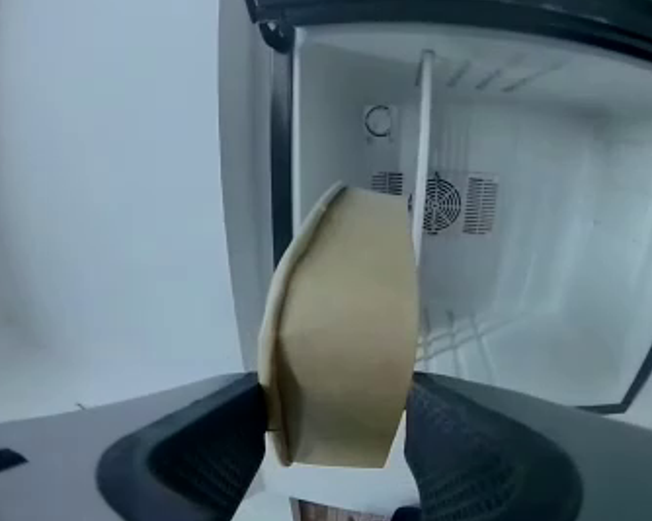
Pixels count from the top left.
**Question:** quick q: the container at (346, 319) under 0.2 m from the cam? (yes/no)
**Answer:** Yes.

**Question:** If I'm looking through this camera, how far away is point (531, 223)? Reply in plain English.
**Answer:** Approximately 0.390 m.

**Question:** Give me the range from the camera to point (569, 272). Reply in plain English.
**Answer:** Maybe 0.384 m.

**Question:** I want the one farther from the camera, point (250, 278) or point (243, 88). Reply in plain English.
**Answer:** It's point (250, 278).

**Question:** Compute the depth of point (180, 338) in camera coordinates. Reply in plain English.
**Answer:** Roughly 0.773 m from the viewpoint.

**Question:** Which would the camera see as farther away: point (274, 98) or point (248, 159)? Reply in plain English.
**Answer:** Probably point (248, 159).

